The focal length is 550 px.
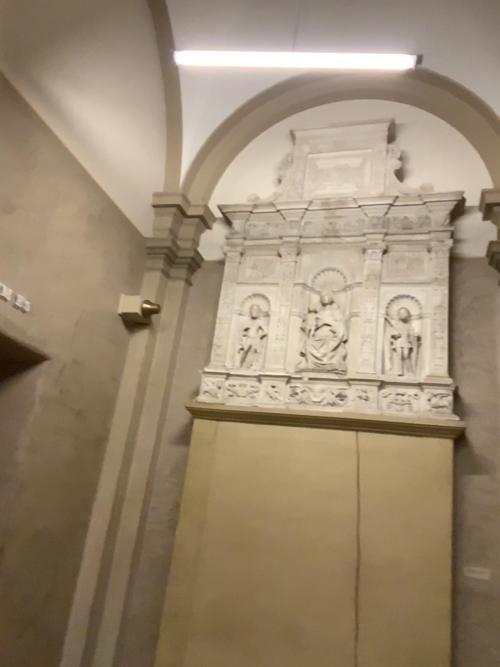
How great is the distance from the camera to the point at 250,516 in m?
4.43

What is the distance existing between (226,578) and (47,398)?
6.43 feet

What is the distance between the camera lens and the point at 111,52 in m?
4.76

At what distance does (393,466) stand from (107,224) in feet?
10.2

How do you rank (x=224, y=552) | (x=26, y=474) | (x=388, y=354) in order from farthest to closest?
1. (x=388, y=354)
2. (x=224, y=552)
3. (x=26, y=474)

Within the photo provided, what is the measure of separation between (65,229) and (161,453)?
2115mm

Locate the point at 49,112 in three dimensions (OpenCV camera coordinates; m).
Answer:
(-1.46, -1.59, 3.99)

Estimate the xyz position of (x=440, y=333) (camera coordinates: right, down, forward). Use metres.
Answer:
(1.60, 0.02, 4.67)

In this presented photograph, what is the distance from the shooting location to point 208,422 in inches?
189

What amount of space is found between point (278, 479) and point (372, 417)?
0.91m

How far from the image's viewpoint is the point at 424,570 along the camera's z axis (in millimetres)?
3951

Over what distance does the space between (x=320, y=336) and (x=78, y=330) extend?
6.74ft

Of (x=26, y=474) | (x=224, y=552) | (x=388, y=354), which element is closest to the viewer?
(x=26, y=474)

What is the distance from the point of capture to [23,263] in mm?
3773

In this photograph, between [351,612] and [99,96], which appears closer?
[351,612]

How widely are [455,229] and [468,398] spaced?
4.87 ft

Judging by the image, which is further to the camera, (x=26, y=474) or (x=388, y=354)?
(x=388, y=354)

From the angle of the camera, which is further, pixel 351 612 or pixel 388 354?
pixel 388 354

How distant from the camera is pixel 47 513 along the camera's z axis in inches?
161

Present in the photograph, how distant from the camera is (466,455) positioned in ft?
13.9

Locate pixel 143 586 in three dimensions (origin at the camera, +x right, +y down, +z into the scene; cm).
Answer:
(-89, 209, 453)

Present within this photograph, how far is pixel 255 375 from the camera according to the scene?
4895 mm

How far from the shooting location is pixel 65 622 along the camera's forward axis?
4273mm
